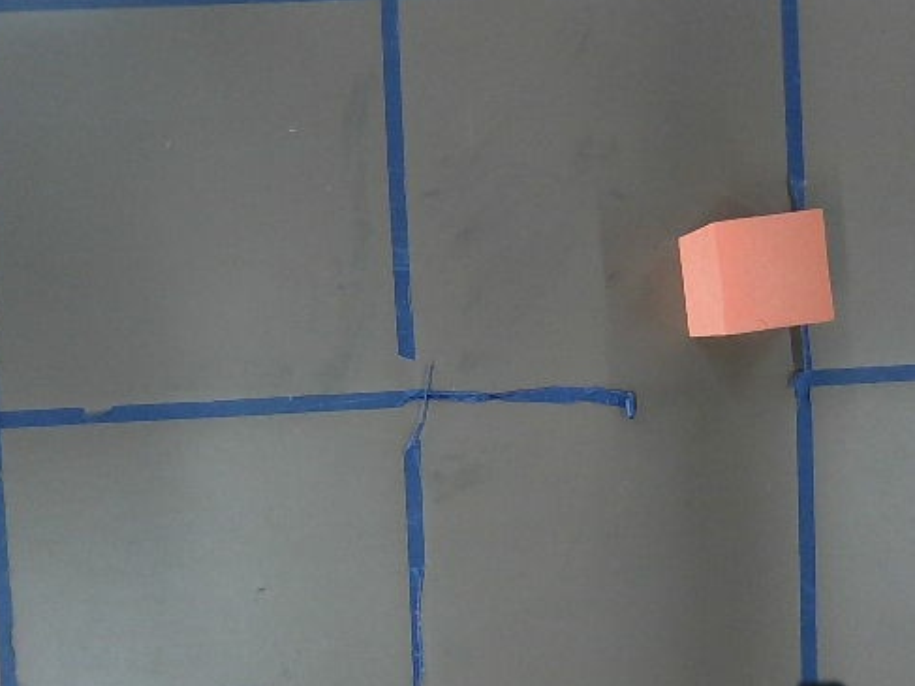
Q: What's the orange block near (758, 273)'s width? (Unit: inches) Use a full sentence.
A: The orange block near (758, 273) is roughly 3.1 in across.
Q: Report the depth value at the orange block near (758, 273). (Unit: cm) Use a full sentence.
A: From the lens, the orange block near (758, 273) is about 45.9 cm away.
